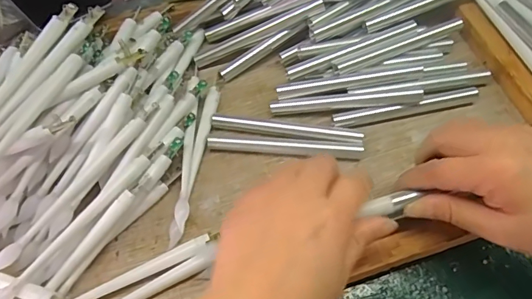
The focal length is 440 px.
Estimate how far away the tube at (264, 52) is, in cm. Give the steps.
Opposite edges: (219, 80), (304, 21)
Physical span ≈ 9.4 cm
Span in the image = √((304 − 219)² + (80 − 21)²) = 103 px
Distance = focal length × physical span / span in the image = 440 × 9.4 / 103 = 40.2 cm
